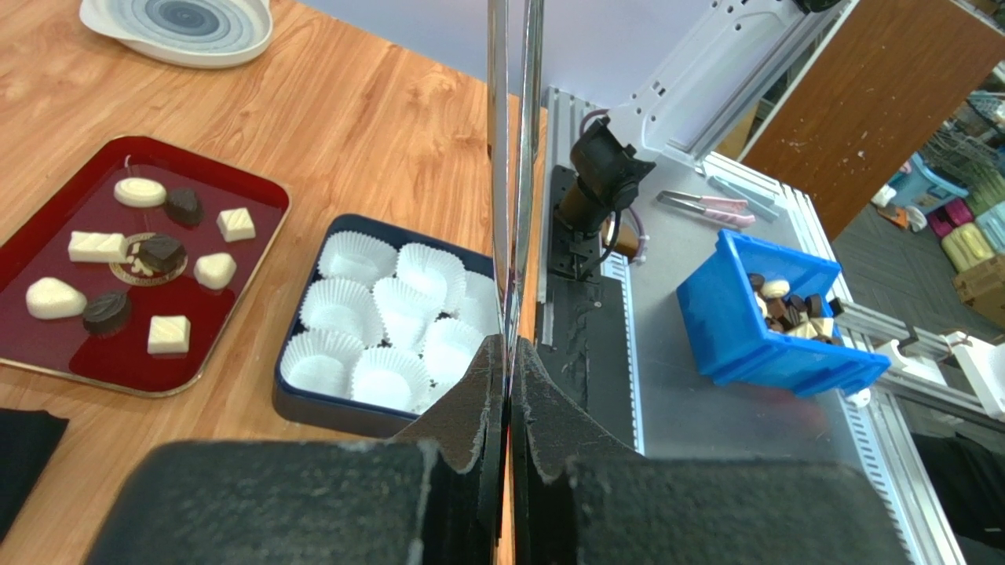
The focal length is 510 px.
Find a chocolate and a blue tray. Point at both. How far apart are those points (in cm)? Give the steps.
Chocolate: pixel (110, 308), depth ~ 38.5 cm
Blue tray: pixel (323, 410), depth ~ 38.7 cm
Gap in the image plane ~ 18.0 cm
Depth gap = 38.7 - 38.5 = 0.2 cm
Distance = sqrt(gap in the image plane**2 + depth gap**2) = sqrt(18.0**2 + 0.2**2) = 18.0 cm
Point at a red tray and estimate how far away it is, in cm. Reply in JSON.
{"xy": [47, 346], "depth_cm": 36.7}
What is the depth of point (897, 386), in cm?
75.3
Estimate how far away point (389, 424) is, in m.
0.401
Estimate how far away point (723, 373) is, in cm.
60.2
